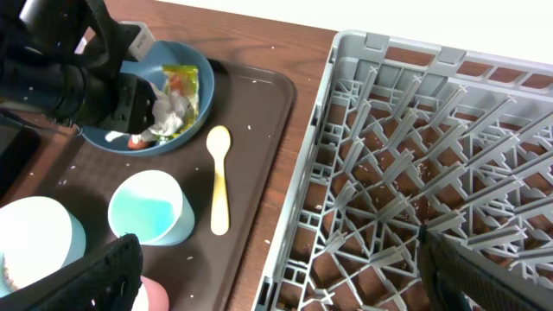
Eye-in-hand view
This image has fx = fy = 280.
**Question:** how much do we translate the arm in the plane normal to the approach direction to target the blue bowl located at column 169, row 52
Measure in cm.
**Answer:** Left by 16.9 cm / up by 3.4 cm.

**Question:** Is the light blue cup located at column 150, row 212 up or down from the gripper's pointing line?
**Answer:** Down.

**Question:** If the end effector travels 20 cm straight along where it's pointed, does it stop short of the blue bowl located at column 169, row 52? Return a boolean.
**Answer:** True

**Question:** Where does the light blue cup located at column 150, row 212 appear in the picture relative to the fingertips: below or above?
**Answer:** Above.

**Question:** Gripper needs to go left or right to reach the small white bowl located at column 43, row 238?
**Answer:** Left.

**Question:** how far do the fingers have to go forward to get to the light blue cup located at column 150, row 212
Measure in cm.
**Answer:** About 19.5 cm.

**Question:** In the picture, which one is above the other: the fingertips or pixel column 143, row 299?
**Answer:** The fingertips.

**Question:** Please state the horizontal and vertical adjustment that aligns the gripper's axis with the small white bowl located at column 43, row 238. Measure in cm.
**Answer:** Left by 29.1 cm / down by 17.1 cm.

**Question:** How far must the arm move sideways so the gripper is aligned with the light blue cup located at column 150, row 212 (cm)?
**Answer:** Left by 14.5 cm.

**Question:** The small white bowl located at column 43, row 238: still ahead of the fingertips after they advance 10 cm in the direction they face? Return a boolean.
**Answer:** True

